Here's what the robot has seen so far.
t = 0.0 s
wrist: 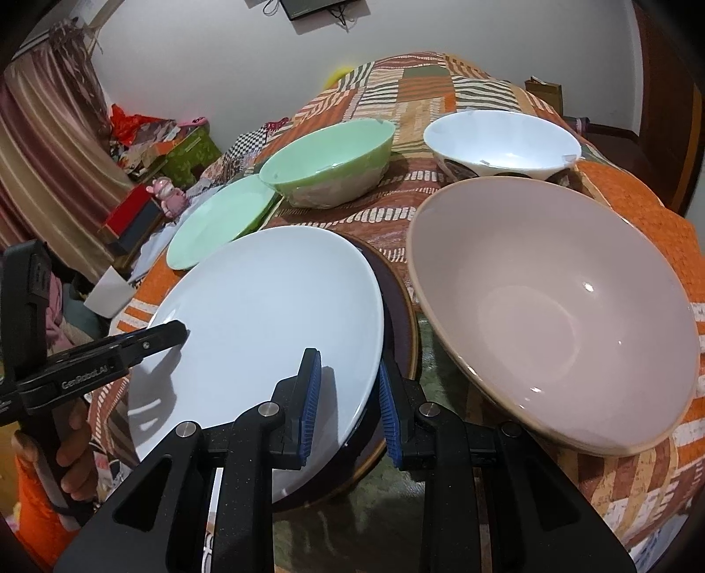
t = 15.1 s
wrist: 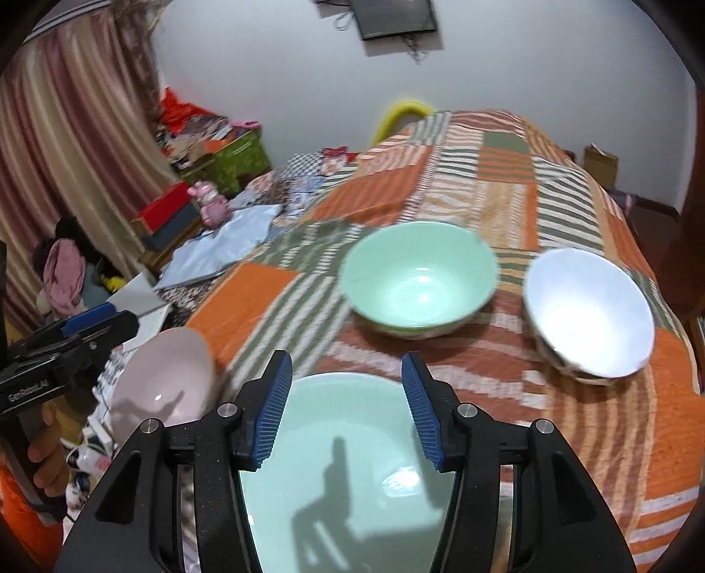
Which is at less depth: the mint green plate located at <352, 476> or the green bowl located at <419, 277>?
the mint green plate
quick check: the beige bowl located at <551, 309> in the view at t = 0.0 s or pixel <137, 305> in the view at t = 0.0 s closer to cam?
the beige bowl located at <551, 309> in the view at t = 0.0 s
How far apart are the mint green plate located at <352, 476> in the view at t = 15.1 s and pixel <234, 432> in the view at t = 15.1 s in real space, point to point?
about 13.3 cm
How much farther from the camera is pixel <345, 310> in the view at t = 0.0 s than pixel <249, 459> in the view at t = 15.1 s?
7.5 cm
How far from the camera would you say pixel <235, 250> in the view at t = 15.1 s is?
about 70.8 cm
